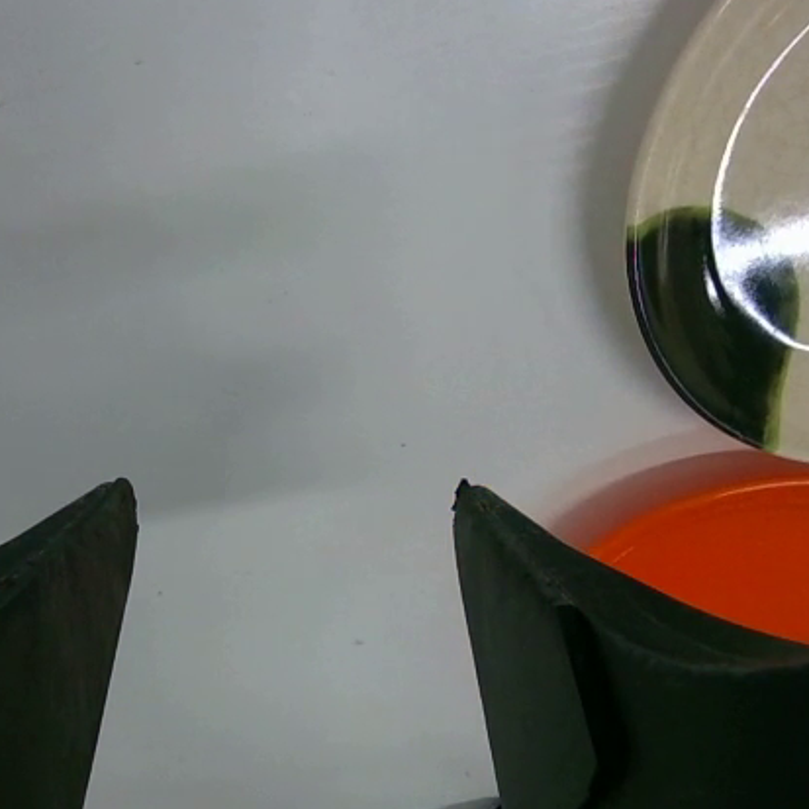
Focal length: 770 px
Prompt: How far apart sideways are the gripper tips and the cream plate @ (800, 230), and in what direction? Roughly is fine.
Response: 13 cm to the right

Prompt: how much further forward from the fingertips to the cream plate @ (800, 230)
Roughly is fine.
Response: 7 cm

